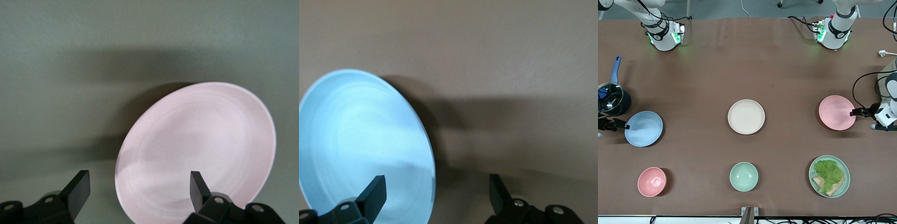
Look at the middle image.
how much do we shift the wrist sideways to center the fingers on the blue plate seen at column 359, row 140
A. left by 3.8in
B. right by 3.8in
Answer:
A
how far is the blue plate seen at column 359, row 140 in front of gripper along the direction its pointing
A. 1.4in
B. 2.2in
Answer:
B
Would the jaws have to travel up or down in the wrist-cam image to be aimed directly at the blue plate seen at column 359, row 140?
A. down
B. up
Answer:
B
